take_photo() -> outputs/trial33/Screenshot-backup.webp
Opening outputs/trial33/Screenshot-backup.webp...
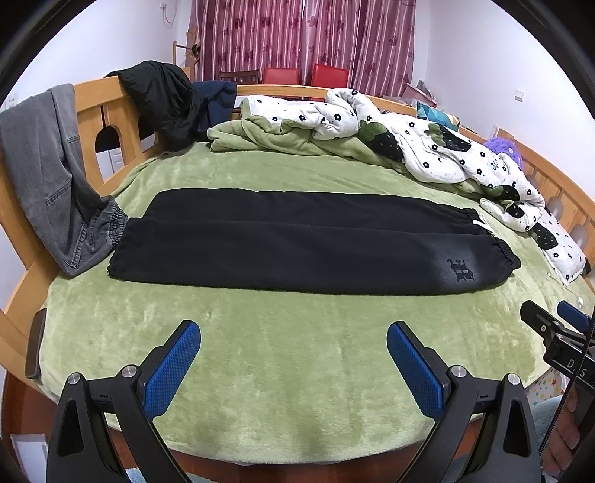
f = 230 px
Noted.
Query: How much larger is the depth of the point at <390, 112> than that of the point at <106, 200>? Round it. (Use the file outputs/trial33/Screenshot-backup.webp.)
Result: 19 inches
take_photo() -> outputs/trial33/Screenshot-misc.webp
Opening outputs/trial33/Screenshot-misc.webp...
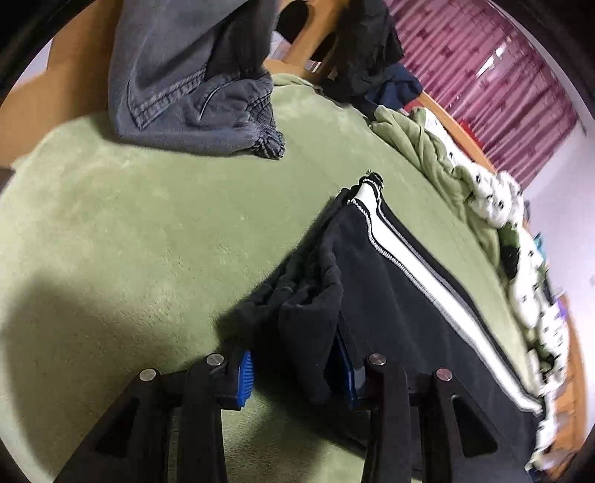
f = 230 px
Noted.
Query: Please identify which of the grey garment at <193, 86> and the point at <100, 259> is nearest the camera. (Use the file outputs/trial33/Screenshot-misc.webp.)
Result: the point at <100, 259>
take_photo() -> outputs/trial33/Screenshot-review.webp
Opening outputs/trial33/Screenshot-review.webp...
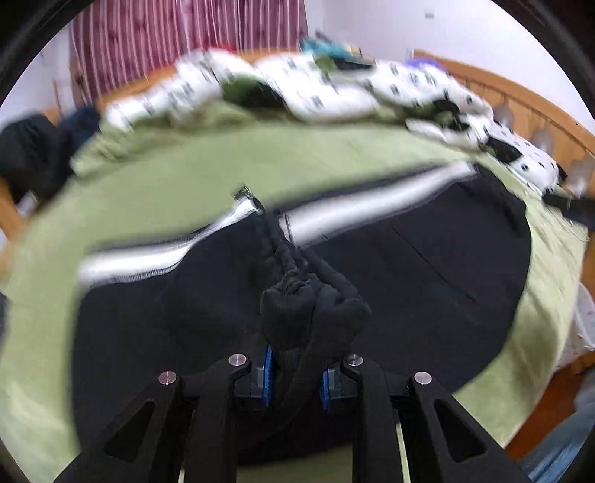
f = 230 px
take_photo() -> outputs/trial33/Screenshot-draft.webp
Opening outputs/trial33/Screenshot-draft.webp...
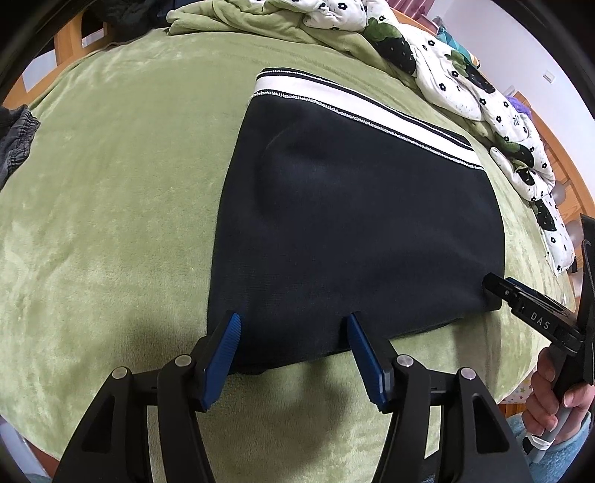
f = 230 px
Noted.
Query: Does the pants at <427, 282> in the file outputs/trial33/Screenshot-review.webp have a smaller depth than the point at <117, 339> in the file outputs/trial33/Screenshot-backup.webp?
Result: yes
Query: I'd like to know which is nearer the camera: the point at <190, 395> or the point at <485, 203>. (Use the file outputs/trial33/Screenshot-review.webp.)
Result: the point at <190, 395>
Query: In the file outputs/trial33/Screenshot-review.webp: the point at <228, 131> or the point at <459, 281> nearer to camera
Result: the point at <459, 281>
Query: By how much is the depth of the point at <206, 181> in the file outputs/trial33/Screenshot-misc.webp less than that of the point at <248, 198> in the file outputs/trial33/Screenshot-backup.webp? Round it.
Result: 15 inches
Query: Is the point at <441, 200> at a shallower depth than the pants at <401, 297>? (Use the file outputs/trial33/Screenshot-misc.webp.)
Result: no
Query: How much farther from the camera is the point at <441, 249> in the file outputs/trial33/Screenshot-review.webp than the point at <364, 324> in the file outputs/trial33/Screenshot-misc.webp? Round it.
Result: 3 inches
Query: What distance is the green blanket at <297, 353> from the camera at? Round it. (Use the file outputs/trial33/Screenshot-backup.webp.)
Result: 11 inches
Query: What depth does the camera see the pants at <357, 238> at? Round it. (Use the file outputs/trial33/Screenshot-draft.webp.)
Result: 6 inches
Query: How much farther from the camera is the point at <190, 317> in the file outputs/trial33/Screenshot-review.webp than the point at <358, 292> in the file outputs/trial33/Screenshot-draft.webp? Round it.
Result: 1 inch
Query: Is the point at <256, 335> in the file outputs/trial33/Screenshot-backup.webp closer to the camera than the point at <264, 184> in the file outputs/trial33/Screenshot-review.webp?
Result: yes
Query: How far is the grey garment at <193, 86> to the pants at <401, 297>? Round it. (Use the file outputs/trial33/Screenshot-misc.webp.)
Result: 12 inches
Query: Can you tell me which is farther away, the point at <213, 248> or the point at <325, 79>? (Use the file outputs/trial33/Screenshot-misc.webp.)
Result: the point at <325, 79>
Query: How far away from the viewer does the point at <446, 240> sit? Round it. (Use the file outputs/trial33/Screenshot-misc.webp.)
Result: 15 inches
